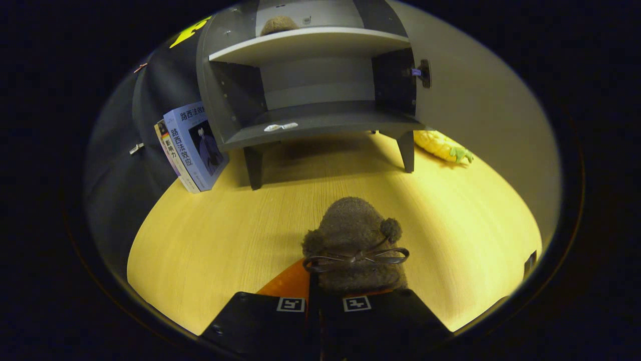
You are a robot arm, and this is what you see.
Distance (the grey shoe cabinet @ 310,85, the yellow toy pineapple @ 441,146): 17.8 inches
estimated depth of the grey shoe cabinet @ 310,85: 17.4 inches
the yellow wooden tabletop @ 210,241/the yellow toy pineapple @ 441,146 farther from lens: the yellow toy pineapple
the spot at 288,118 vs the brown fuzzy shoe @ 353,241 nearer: the brown fuzzy shoe @ 353,241
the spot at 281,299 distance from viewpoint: 2.4 inches
